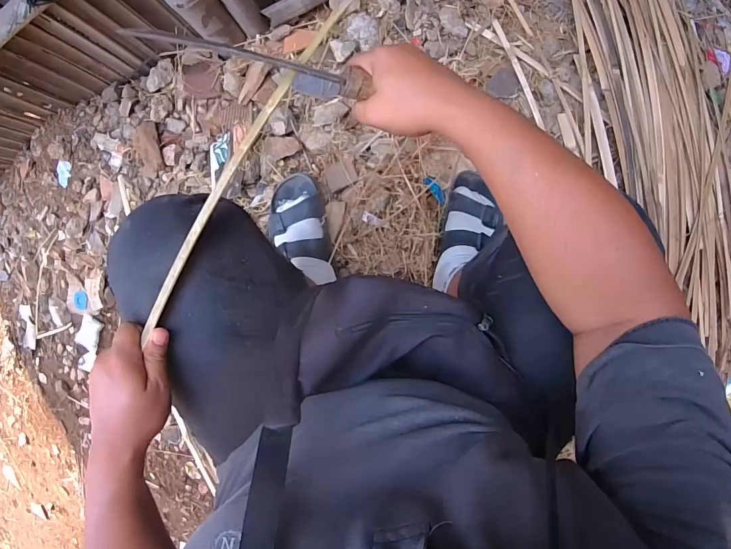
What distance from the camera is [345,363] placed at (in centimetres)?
33.7

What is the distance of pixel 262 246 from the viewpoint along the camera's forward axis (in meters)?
0.414

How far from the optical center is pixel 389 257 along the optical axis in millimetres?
720

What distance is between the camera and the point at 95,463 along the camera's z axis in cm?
28.5

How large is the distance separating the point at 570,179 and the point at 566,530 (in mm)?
228

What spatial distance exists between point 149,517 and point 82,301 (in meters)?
0.694

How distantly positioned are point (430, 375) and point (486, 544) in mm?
202

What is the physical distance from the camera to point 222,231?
0.390m

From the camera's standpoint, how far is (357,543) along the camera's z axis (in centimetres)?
20.5

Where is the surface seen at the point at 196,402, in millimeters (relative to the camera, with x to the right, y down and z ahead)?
(-171, 136, 388)

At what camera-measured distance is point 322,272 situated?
0.663 meters

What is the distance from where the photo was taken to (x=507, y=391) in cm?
36.9

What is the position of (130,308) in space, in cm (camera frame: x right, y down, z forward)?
(-23.1, 3.8, 36.1)

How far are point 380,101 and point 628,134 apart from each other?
23.18 inches

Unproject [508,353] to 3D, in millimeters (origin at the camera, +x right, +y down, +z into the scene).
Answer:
(141, 79, 385)

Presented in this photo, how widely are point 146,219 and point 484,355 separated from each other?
34.3cm

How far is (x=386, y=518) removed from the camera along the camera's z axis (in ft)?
0.736
